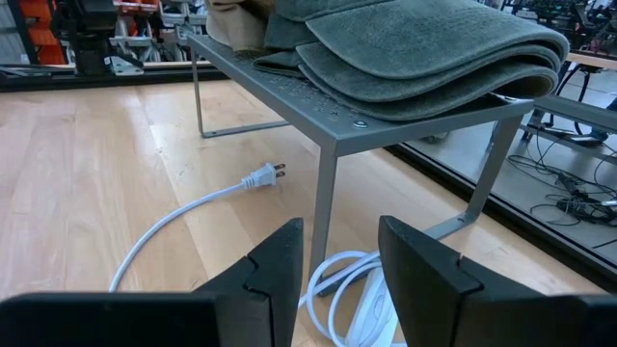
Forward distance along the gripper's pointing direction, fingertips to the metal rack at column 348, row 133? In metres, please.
0.082 metres
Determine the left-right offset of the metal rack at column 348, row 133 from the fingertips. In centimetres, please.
right: 1.1 centimetres
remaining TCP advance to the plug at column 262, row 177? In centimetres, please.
23.6 centimetres
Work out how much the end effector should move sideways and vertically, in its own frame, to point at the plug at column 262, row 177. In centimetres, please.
left: 6.5 centimetres, then down: 7.0 centimetres
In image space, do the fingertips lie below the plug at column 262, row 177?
yes
